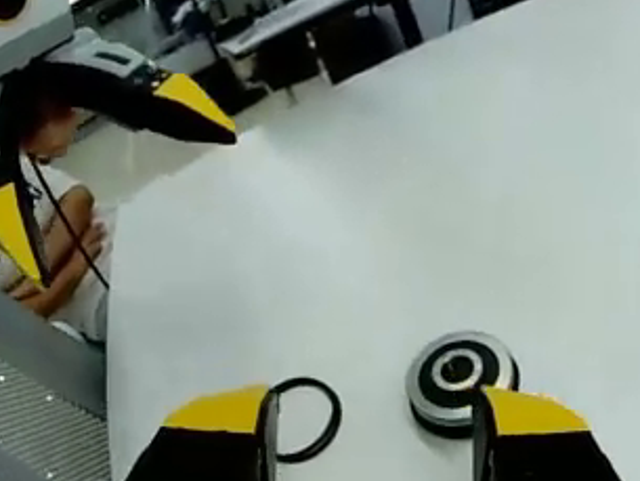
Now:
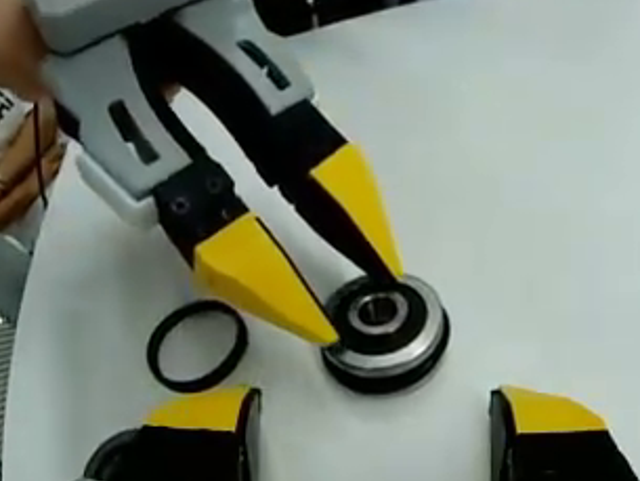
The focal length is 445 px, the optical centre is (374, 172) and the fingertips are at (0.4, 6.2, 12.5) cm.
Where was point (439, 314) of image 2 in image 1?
[509, 364]
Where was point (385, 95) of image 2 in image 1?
[403, 143]
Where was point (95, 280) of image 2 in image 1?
[178, 363]
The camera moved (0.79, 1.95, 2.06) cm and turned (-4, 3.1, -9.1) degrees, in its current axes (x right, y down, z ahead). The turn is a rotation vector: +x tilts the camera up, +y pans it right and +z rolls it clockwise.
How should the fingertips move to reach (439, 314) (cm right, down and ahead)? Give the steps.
Same point in image 1: (509, 364)
Lens distortion: too large to triangulate
Depth ≈ 13.6 cm
Right of the camera ≈ 2.1 cm
Down from the camera ≈ 4.5 cm
From the fingertips = (right, down, depth) - fingertips = (2.1, 4.5, 13.6) - (0.4, 6.2, 12.5) = (1.7, -1.7, 1.1) cm
Would closing now pinch that exact spot? maybe
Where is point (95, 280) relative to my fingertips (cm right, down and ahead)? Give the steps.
Same point in image 1: (178, 363)
Lens distortion: too large to triangulate
Depth ≈ 19.9 cm
Right of the camera ≈ -14.9 cm
Down from the camera ≈ 5.7 cm
From the fingertips = (right, down, depth) - fingertips = (-14.9, 5.7, 19.9) - (0.4, 6.2, 12.5) = (-15.3, -0.5, 7.4) cm
Would closing now pinch that exact spot? no
